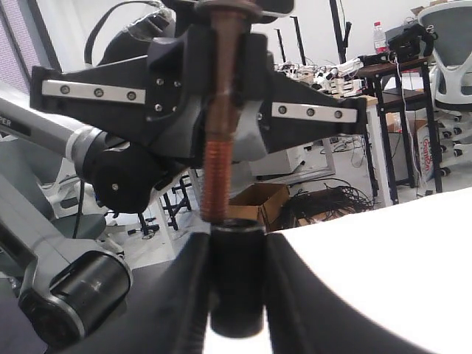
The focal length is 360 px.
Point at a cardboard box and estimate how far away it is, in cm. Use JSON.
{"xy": [273, 195], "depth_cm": 225.4}
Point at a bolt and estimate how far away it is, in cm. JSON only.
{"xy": [64, 88], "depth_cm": 17.6}
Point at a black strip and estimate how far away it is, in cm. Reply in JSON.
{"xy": [33, 10], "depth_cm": 378.7}
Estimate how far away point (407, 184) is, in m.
2.25
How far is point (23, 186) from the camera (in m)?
2.18
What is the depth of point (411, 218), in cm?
62.3
